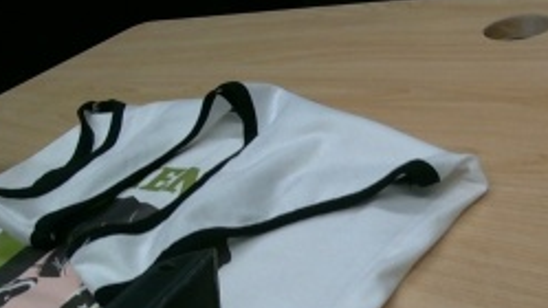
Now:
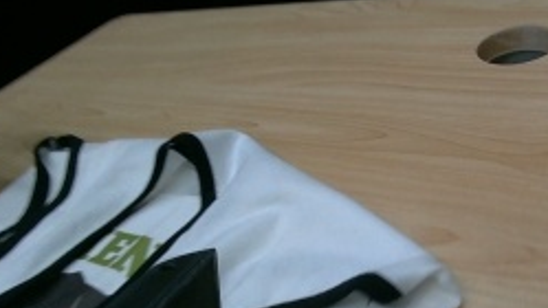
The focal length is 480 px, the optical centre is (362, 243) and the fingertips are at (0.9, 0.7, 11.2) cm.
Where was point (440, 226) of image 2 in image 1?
[463, 146]
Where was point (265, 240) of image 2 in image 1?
[308, 158]
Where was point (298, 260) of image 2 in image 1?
[341, 171]
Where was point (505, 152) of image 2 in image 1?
[514, 96]
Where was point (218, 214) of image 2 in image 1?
[263, 142]
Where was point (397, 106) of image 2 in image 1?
[416, 71]
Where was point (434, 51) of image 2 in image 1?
[445, 34]
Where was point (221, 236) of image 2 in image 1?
[267, 157]
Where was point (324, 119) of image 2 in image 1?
[350, 83]
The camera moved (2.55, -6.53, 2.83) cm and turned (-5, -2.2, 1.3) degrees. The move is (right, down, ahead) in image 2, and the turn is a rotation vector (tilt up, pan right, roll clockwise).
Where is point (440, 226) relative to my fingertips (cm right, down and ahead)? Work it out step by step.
Match in image 1: (463, 146)
Lens distortion: small
With the camera's turn undone = (463, 146) rotated by (5, 2.2, -1.3) degrees = (482, 98)
Parallax in y = 98 - 226 = -128 px
Pixels from centre = 98 - 243 = -145 px
Depth = (focal length · move down - pixels from centre · move ahead) / parallax = (480 · (-6.53) - (-145) · 2.83) / (-128) = (-3134.4 - (-410.35)) / (-128) = -2724.05 / (-128) = 21.3 cm
Right of the camera = (x - centre x) · depth / focal length = (440 - 362) · 21.3 / 480 = 3.5 cm
Down from the camera = (y - centre y) · depth / focal length = (226 - 243) · 21.3 / 480 = -0.8 cm
Offset = (right, down, depth) - fingertips = (3.5, -0.8, 21.3) - (0.9, 0.7, 11.2) = (2.6, -1.5, 10.1) cm
Between the fingers? no
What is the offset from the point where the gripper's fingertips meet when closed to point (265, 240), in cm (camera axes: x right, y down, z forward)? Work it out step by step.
Match in image 1: (308, 158)
Lens distortion: small
With the camera's turn undone = (308, 158) rotated by (5, 2.2, -1.3) degrees = (323, 115)
Parallax in y = 115 - 240 = -125 px
Pixels from centre = 115 - 243 = -128 px
Depth = (focal length · move down - pixels from centre · move ahead) / parallax = (480 · (-6.53) - (-128) · 2.83) / (-125) = (-3134.4 - (-362.24)) / (-125) = -2772.16 / (-125) = 22.2 cm
Right of the camera = (x - centre x) · depth / focal length = (265 - 362) · 22.2 / 480 = -4.5 cm
Down from the camera = (y - centre y) · depth / focal length = (240 - 243) · 22.2 / 480 = -0.1 cm
Offset = (right, down, depth) - fingertips = (-4.5, -0.1, 22.2) - (0.9, 0.7, 11.2) = (-5.4, -0.8, 11.0) cm
Between the fingers? no
